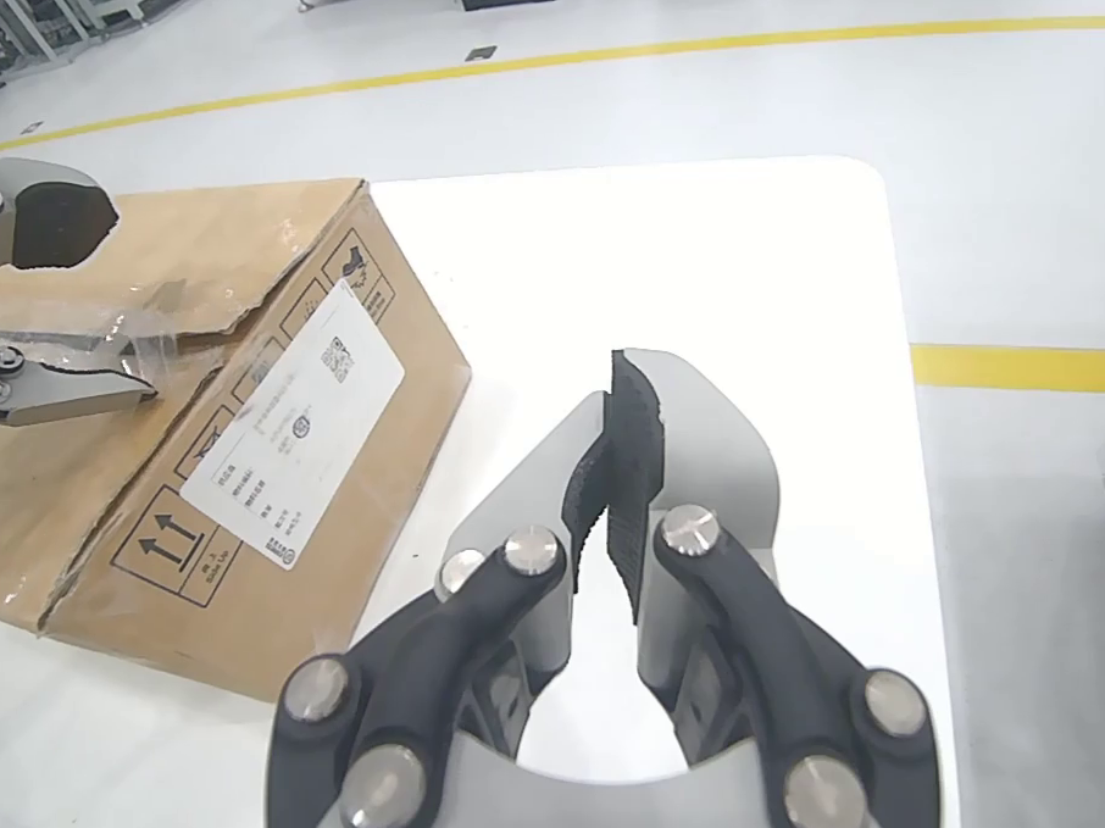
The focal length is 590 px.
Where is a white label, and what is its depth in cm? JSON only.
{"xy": [268, 478], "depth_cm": 27.3}
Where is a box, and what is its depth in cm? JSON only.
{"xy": [79, 532], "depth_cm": 20.6}
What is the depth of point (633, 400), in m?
0.112
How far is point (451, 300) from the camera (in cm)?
50.1
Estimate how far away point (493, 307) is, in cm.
48.6
